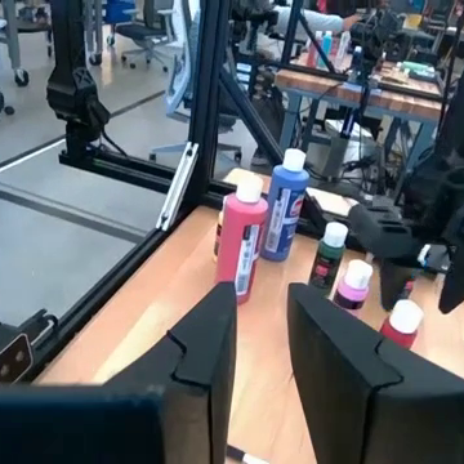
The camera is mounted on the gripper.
Q1. How far apart sideways are the gripper tips and the cap at pixel (406, 313), and in what direction? Reply in plain English.
A1. For the cap at pixel (406, 313): 165 millimeters right.

Q2. To have my jaws aim straight at the cap at pixel (406, 313), which way in my camera view: up or down? Reply in plain English.
A2. Shift down.

